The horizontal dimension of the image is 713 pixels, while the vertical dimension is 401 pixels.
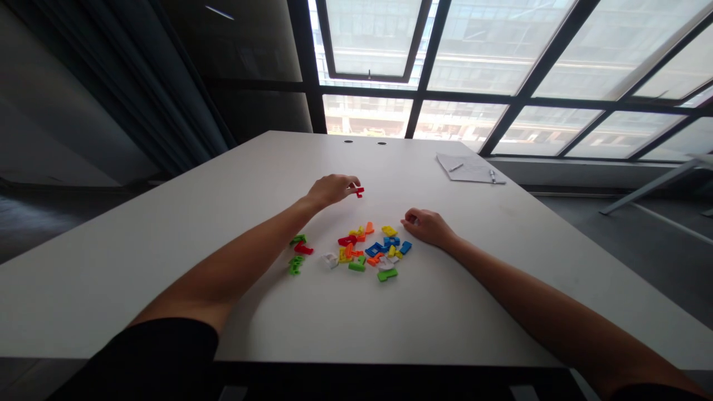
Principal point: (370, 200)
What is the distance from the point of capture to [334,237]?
0.402 metres

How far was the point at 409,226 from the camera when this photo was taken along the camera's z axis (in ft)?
1.351

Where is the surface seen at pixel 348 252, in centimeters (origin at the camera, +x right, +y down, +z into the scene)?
(-4.5, 13.9, 34.9)

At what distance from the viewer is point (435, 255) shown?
372mm

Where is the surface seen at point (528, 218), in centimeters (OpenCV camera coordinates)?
(46.1, 7.3, 51.0)

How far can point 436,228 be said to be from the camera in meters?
0.379

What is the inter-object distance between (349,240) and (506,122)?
6.436 ft

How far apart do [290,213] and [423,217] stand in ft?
0.895

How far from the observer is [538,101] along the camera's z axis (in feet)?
4.655

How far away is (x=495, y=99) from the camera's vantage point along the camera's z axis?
4.648 ft

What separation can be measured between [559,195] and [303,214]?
2570mm

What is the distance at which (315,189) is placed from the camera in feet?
1.281

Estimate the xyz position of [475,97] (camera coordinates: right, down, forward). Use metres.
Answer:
(0.833, -1.088, 1.388)

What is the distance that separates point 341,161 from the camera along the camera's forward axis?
4.615 ft

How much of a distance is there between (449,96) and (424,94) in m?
0.224

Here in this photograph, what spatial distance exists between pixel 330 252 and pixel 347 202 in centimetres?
19.3

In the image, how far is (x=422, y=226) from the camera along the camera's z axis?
0.389m

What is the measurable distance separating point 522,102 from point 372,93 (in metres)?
1.232
